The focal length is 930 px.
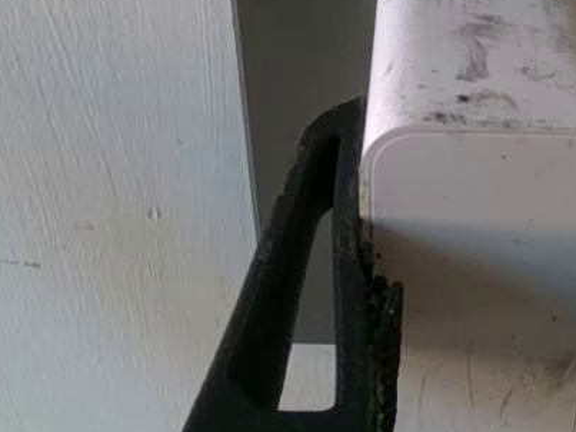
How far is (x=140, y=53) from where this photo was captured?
0.518 feet

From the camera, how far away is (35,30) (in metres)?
0.159

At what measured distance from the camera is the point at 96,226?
0.599ft

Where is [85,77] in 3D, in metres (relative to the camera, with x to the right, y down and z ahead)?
(-0.034, -0.024, 0.163)

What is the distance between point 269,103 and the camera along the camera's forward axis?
142 millimetres

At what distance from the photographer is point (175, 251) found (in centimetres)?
18.4

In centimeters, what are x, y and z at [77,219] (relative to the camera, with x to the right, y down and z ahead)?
(-3.9, 0.0, 18.2)

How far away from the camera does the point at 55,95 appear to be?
16.6 cm

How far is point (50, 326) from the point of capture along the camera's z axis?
201 millimetres

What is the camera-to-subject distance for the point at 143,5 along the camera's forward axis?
152mm

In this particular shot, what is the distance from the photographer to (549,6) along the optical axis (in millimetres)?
111

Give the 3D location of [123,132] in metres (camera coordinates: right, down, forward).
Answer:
(-0.028, -0.015, 0.168)
